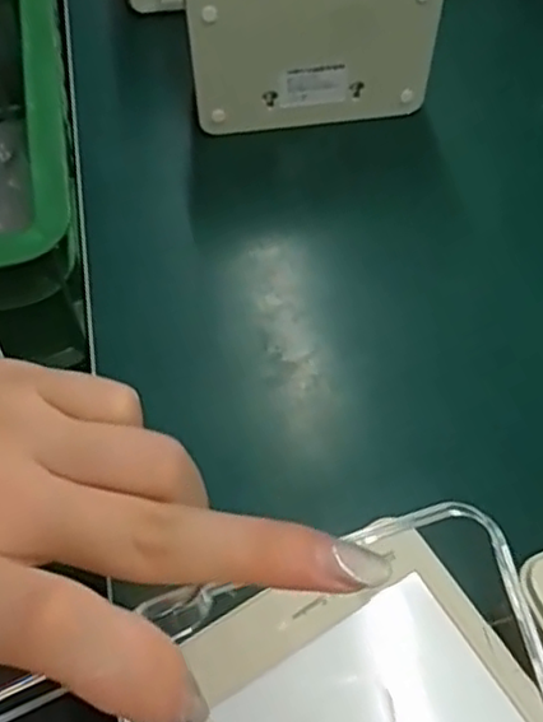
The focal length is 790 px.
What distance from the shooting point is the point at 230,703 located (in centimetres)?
26.3

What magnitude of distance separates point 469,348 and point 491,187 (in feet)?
0.43

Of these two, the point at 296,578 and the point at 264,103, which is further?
the point at 264,103

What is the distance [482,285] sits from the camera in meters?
0.62

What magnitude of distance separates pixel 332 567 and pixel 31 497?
71 mm

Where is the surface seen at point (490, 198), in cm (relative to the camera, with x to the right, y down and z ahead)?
(16.2, -12.2, 58.0)

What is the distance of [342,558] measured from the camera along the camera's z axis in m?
0.18

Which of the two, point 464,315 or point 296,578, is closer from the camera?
point 296,578

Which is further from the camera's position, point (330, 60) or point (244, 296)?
point (244, 296)

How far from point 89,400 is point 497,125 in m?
0.44

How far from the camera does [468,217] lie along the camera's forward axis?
1.925ft

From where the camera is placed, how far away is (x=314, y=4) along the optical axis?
1.323 feet

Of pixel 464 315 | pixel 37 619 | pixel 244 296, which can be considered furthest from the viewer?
pixel 464 315

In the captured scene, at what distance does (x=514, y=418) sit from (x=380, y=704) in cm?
41.2

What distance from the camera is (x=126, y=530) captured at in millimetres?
183

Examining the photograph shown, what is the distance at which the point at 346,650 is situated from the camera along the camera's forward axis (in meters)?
0.27

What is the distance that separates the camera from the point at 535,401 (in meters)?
0.64

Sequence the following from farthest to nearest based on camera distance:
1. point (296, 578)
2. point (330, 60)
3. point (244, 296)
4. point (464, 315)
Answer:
point (464, 315) → point (244, 296) → point (330, 60) → point (296, 578)

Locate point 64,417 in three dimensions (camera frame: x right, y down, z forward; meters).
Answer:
(-0.052, 0.014, 0.199)

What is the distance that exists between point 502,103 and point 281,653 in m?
0.42

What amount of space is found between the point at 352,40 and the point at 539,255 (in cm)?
25.7

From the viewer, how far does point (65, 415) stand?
0.20 m

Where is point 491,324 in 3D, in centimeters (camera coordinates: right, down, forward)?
(17.5, -3.0, 62.6)
